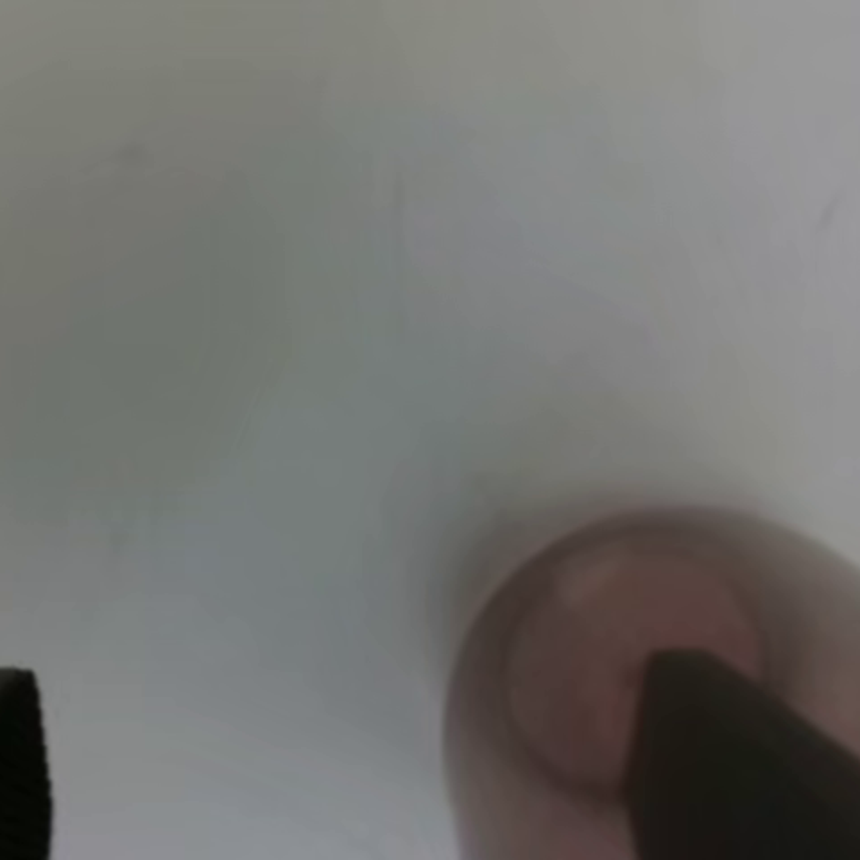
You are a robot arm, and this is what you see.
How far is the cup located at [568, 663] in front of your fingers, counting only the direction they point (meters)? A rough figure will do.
0.03
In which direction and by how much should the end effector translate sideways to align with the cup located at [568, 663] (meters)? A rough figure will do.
right: 0.03
